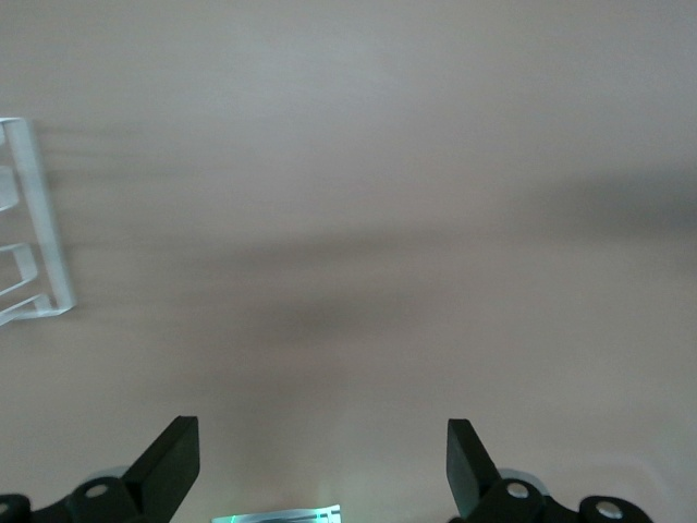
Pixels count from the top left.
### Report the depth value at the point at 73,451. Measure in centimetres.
~58.8 centimetres

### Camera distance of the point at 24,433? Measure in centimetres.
~57.4 centimetres

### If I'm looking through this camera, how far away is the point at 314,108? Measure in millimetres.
~489 millimetres

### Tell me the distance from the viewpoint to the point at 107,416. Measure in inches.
~22.7 inches

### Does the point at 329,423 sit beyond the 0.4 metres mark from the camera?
Yes

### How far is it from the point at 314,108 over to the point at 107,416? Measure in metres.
~0.497 metres

